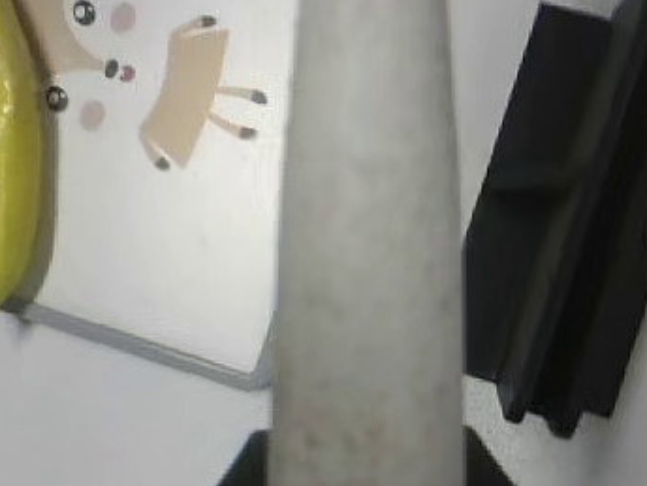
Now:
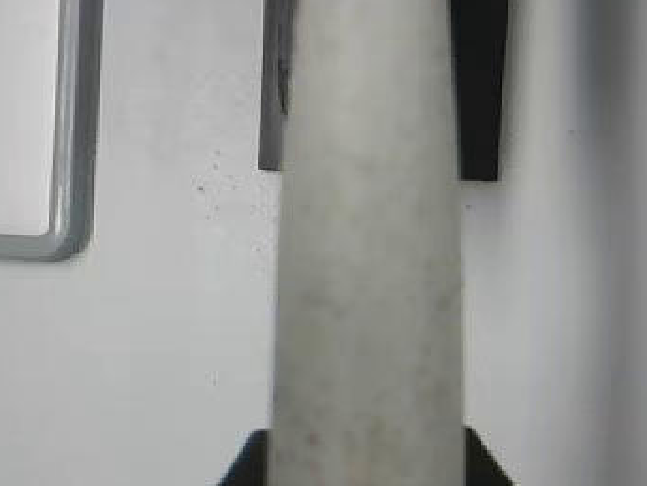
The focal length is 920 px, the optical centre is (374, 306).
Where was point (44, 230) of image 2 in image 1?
[252, 369]
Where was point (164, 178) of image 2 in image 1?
hidden
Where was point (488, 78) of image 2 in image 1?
[624, 344]
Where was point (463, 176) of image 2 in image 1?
[586, 413]
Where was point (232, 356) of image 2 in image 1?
out of view
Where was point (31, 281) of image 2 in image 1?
[231, 404]
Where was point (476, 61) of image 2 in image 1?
[618, 329]
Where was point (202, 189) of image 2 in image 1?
hidden
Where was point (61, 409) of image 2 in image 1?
out of view
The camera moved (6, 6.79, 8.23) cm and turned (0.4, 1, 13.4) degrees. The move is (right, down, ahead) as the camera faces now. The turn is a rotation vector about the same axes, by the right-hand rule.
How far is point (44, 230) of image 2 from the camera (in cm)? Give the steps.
In image 1: (252, 369)
Lens distortion: small
Without the rotation = (252, 369) rotated by (-0.4, -1, -13.4) degrees = (254, 404)
Disparity in x = 254 − 44 = 210 px
Pixels from centre = 254 − 374 = -120 px
Depth = (focal length × move right − pixels from centre × move ahead) ÷ disparity = (920 × 6 − (-120) × 8.23) ÷ 210 = (5520 − (-987.6)) ÷ 210 = 6507.6 ÷ 210 = 31.0 cm
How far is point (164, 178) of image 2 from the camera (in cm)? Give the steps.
In image 1: hidden, so can't triangulate
Estimated depth ≈ 30.9 cm
